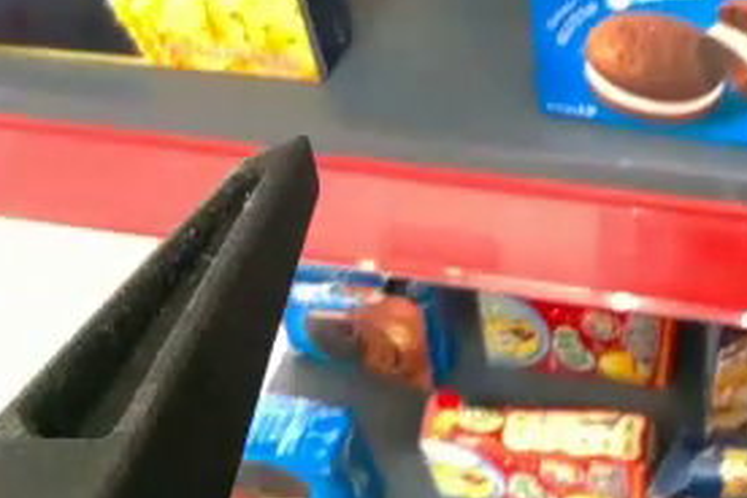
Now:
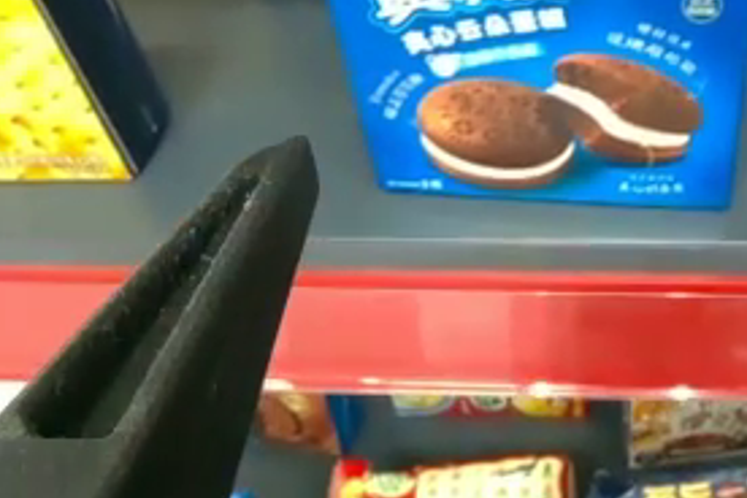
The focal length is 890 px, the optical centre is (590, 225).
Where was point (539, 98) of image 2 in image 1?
[700, 37]
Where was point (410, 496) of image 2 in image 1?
[498, 433]
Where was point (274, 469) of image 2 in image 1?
[373, 393]
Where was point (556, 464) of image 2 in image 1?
[638, 422]
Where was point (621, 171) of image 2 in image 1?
out of view
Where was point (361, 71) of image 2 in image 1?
out of view
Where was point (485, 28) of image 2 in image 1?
out of view
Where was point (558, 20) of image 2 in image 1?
out of view
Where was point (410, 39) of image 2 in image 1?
out of view
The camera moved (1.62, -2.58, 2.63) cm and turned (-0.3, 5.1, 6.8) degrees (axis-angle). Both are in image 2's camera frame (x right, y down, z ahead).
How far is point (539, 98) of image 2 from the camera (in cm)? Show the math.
Same point in image 1: (700, 37)
Lens distortion: small
Without the rotation = (700, 37) rotated by (0.3, -5.1, -6.8) degrees = (597, 26)
Disparity in y = 26 - 98 = -72 px
Pixels from centre = 26 - 225 = -199 px
Depth = (focal length · move down - pixels from centre · move ahead) / disparity = (890 · (-2.58) - (-199) · 2.63) / (-72) = (-2296.2 - (-523.37)) / (-72) = -1772.83 / (-72) = 24.6 cm
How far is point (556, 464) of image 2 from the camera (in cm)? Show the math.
Same point in image 1: (638, 422)
Lens distortion: small
Without the rotation = (638, 422) rotated by (0.3, -5.1, -6.8) degrees = (582, 414)
Disparity in y = 414 - 464 = -50 px
Pixels from centre = 414 - 225 = 189 px
Depth = (focal length · move down - pixels from centre · move ahead) / disparity = (890 · (-2.58) - 189 · 2.63) / (-50) = (-2296.2 - 497.07) / (-50) = -2793.27 / (-50) = 55.9 cm
